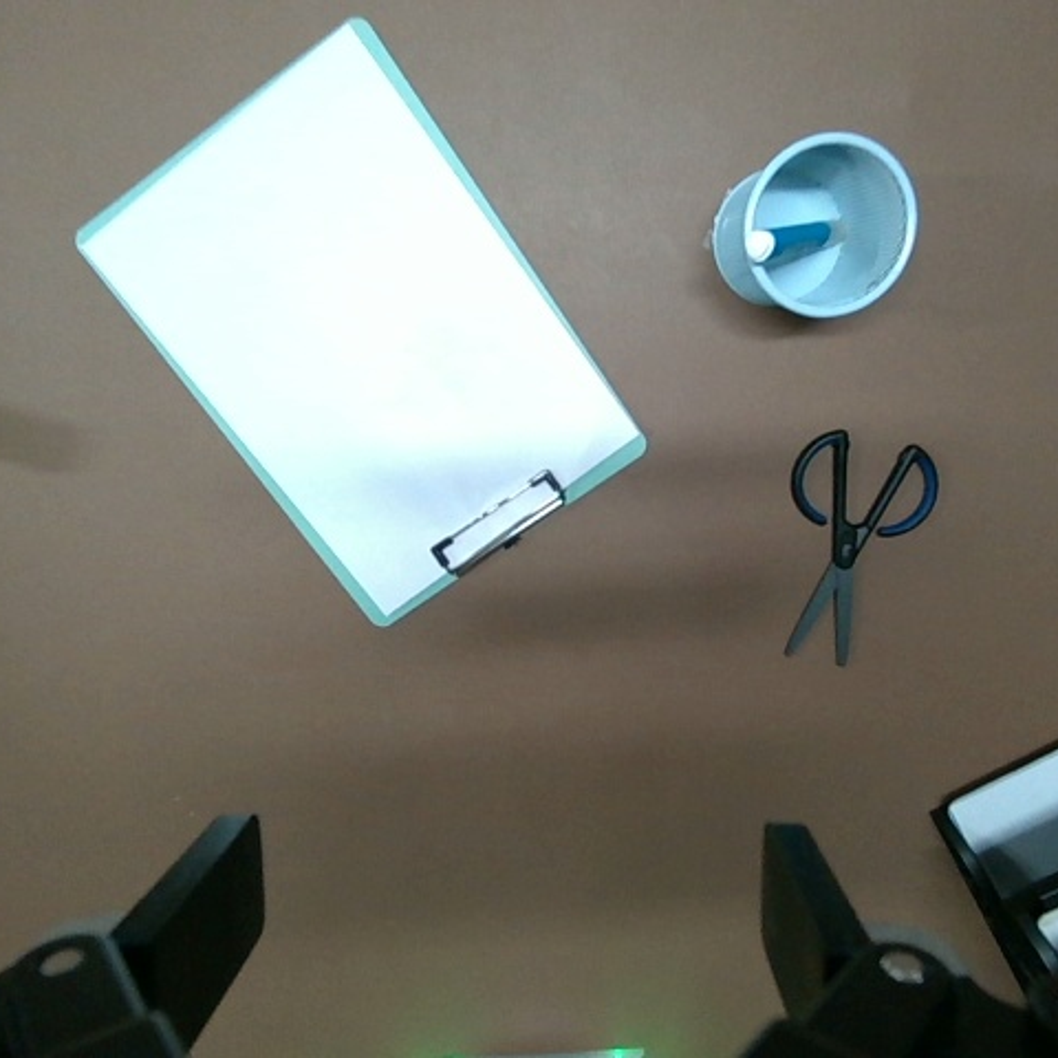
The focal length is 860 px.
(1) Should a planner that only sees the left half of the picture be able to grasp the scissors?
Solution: no
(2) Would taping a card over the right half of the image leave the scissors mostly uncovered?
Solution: no
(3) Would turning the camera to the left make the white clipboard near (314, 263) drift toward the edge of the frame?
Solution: no
